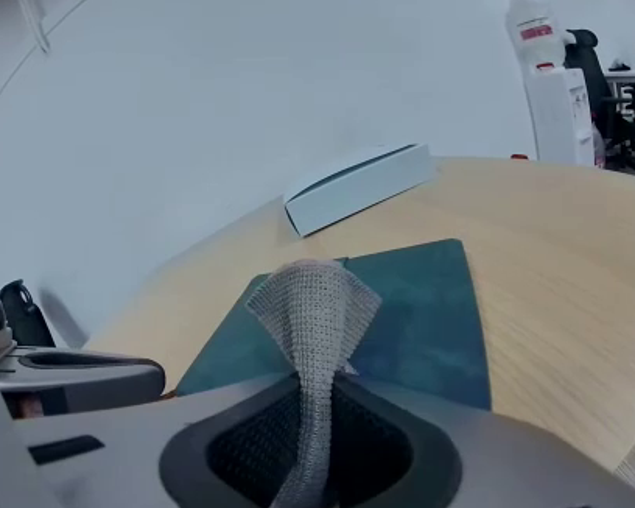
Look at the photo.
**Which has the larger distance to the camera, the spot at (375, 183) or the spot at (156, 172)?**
the spot at (156, 172)

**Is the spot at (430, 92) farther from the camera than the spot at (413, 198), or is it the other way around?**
the spot at (430, 92)

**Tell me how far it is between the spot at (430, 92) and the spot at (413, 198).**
approximately 97.8 cm

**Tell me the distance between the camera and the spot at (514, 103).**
approximately 95.5 cm

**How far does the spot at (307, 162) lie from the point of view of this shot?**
approximately 95.6 cm

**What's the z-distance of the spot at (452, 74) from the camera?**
approximately 88.1 cm

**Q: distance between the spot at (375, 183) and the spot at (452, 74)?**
approximately 109.2 cm

